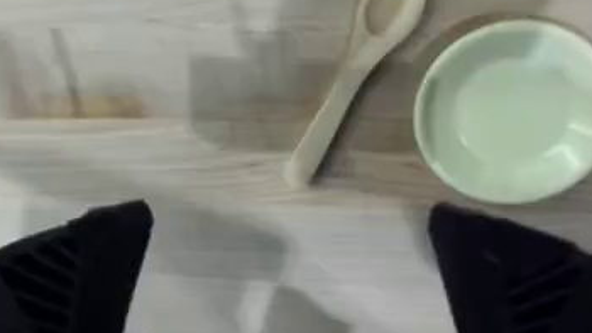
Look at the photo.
Q1. Work out how far pixel [235, 73] is from the camera's viewpoint.
(1) 29 cm
(2) 13 cm
(3) 6 cm
(4) 62 cm
A1. (1)

Q2. How far does pixel [322, 234] sit from the wooden spoon at [354, 71]?
(1) 9 cm
(2) 6 cm
A2. (1)

Q3. So how far away from us is the wooden spoon at [354, 71] in this picture?
(1) 81 cm
(2) 28 cm
(3) 47 cm
(4) 139 cm
A3. (2)

Q4. How far off is pixel [7, 58] from whoever took this picture?
(1) 31 cm
(2) 14 cm
A4. (1)

Q5. What's the distance to pixel [247, 278] from the camera position?
(1) 33 cm
(2) 18 cm
A5. (1)

Q6. the camera and pixel [401, 90] less than 50 cm apart?
(1) Yes
(2) No
A6. (1)

Q7. Which one is farther, camera-wise: pixel [577, 58] or pixel [322, 234]?
(1) pixel [322, 234]
(2) pixel [577, 58]
A7. (1)

Q8. Can you measure pixel [235, 73] to pixel [27, 26]?
(1) 17 cm
(2) 4 cm
(3) 6 cm
(4) 11 cm
A8. (4)

